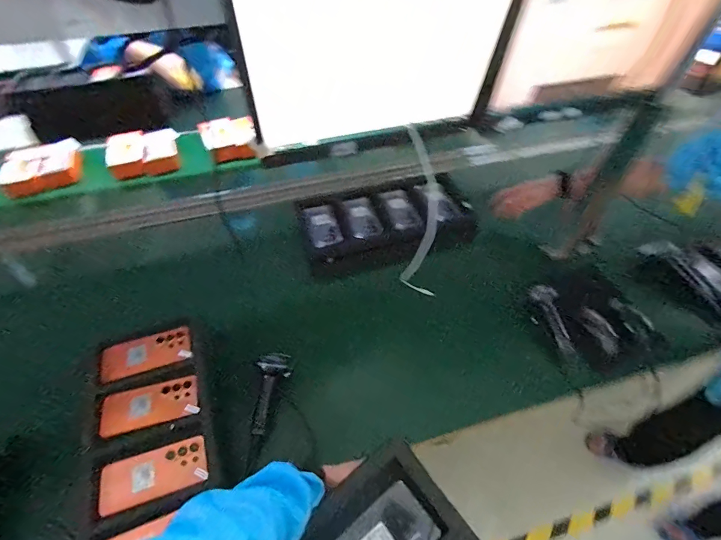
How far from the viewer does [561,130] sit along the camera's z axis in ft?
4.094

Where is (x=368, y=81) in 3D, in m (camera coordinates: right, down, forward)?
(0.011, -0.277, 0.555)

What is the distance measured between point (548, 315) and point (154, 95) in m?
1.560

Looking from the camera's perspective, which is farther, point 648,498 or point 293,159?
point 648,498

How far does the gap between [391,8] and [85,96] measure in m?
1.396

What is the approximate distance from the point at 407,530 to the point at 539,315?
2.145 ft

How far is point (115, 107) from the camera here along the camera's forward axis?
142.1 centimetres

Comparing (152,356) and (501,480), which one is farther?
(501,480)

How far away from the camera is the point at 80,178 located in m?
1.331

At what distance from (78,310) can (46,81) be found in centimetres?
108.4

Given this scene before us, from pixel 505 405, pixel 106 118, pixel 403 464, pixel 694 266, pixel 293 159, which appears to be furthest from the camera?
pixel 106 118

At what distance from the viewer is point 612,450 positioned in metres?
1.316

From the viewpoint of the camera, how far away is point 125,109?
1.437 metres

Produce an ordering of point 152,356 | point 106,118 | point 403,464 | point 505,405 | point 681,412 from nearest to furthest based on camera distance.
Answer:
point 403,464, point 152,356, point 505,405, point 681,412, point 106,118

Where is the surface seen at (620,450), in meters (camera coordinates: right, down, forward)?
(0.904, 0.629, 1.307)

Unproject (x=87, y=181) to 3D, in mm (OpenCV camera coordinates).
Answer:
(-992, -321, 1354)

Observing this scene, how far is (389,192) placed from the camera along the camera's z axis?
1.183 meters

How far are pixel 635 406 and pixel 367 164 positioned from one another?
3.968ft

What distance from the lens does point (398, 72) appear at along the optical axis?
556mm

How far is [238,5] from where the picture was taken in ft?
1.316

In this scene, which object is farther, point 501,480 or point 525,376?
point 501,480

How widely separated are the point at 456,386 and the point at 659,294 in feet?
1.981

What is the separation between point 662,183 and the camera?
86.9cm
